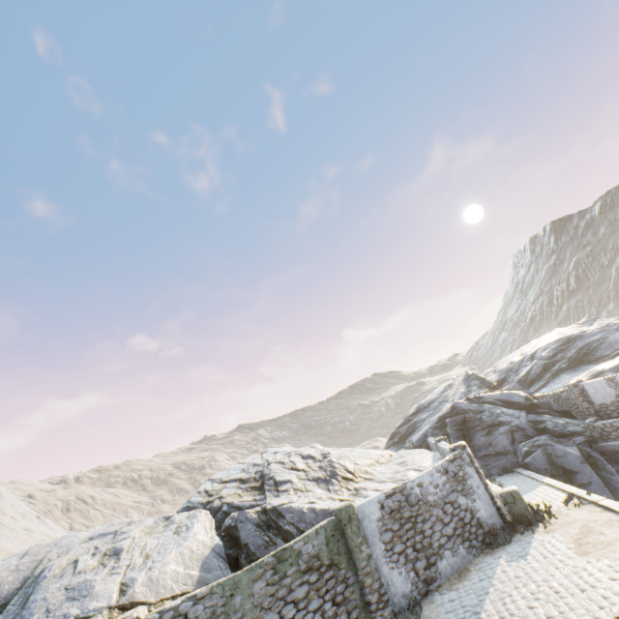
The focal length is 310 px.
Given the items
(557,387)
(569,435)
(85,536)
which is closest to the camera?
(85,536)

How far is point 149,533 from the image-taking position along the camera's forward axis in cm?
1228

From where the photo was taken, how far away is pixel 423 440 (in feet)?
82.1

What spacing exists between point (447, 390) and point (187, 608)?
1113 inches

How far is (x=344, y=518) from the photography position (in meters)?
9.97

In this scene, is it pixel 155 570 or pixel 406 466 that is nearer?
pixel 155 570

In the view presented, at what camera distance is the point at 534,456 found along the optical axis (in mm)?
17219

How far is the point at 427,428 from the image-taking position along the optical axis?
2570cm

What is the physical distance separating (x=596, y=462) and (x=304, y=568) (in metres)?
17.1

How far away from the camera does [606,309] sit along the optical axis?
79.1m

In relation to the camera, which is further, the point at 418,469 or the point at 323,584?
the point at 418,469

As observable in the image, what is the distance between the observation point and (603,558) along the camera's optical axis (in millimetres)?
8109

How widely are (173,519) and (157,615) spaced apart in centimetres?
563

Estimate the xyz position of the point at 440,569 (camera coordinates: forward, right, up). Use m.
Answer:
(10.22, 4.33, -8.57)

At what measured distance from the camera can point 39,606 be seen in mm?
8781

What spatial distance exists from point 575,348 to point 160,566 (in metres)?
33.5

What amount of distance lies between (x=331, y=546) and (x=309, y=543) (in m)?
0.73

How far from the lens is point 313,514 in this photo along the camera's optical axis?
39.2ft

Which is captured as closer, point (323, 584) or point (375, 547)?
point (323, 584)

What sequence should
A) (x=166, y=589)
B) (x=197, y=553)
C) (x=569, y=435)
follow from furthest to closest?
1. (x=569, y=435)
2. (x=197, y=553)
3. (x=166, y=589)

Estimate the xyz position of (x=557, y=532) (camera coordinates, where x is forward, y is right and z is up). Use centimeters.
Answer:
(1018, 816, -733)

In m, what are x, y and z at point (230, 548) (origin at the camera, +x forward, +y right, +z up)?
(11.91, -3.03, -9.21)

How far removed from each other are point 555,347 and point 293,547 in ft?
99.9
